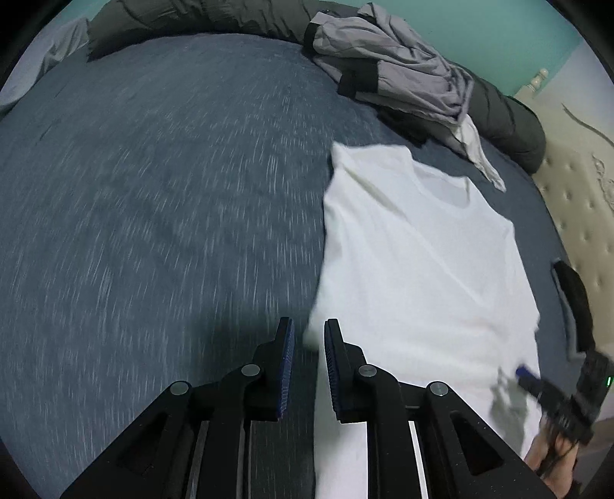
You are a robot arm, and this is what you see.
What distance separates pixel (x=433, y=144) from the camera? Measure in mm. 422 mm
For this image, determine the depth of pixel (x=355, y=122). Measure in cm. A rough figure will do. 34 cm
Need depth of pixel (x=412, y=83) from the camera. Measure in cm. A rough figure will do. 33 cm
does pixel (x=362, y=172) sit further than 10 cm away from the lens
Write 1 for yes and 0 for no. 1
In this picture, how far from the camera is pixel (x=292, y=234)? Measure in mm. 212 mm
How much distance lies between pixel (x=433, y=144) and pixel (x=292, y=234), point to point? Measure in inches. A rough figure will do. 17 in
